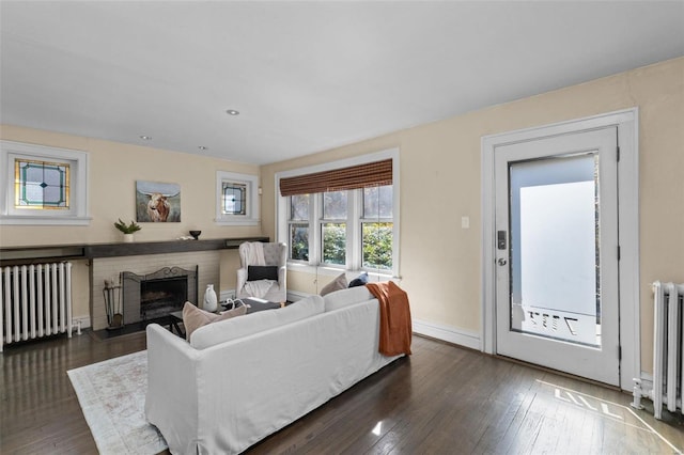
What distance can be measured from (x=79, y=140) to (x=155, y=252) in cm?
165

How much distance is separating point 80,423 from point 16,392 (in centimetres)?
87

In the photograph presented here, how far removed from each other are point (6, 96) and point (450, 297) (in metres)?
4.56

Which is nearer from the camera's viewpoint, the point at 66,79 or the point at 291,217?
the point at 66,79

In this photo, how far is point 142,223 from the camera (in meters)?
4.44

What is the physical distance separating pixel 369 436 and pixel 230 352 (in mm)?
997

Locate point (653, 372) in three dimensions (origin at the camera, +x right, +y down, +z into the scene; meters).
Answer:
(2.18, 1.02, 2.18)

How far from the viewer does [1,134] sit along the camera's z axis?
134 inches

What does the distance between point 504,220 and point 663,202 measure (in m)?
1.07

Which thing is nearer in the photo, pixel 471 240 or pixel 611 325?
pixel 611 325

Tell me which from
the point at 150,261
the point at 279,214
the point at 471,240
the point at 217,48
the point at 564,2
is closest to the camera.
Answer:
the point at 564,2

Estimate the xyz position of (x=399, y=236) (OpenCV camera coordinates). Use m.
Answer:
(0.70, 0.11, 3.80)

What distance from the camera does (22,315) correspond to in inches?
130

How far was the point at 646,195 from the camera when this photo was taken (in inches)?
91.2

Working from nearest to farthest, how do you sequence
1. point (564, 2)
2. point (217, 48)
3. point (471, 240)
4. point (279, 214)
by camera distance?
point (564, 2)
point (217, 48)
point (471, 240)
point (279, 214)

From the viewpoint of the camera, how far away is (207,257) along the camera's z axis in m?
5.00

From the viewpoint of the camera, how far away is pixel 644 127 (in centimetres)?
232

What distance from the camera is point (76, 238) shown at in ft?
12.8

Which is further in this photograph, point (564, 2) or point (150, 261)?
point (150, 261)

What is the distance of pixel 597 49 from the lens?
6.80 feet

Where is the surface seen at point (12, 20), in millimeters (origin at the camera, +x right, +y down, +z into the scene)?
(-1848, -1159, 1744)

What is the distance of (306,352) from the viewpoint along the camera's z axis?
2.09 m

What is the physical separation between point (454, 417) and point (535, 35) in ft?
8.19
